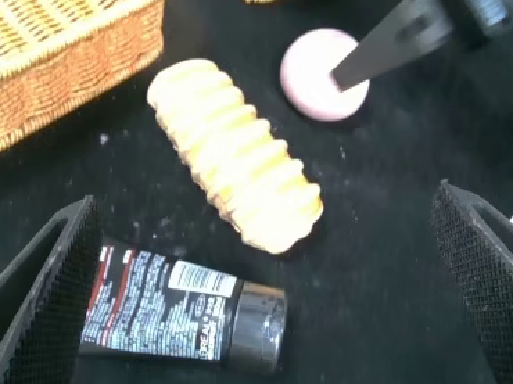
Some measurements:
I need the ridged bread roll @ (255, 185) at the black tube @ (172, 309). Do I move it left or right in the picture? Left.
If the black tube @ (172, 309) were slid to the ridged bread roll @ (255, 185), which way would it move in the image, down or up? Up.
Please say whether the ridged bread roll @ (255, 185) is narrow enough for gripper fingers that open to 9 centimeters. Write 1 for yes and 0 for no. 1
